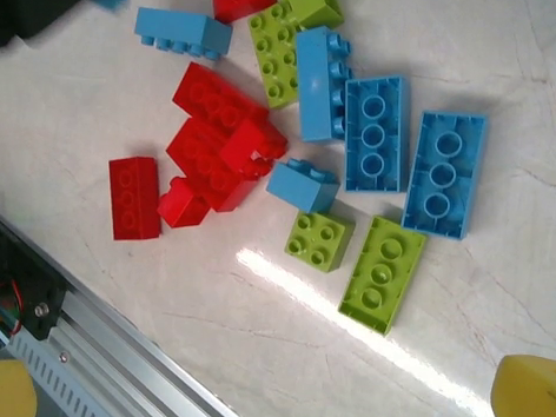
Prompt: Swiping on a touchscreen showing this image from the light blue brick at (378, 103) straight over to the lime green brick at (273, 26), would the swipe go left or right?
Response: left

Prompt: If the light blue brick at (378, 103) were pushed a little toward the right edge of the frame, would it get farther from the centre?
Response: yes

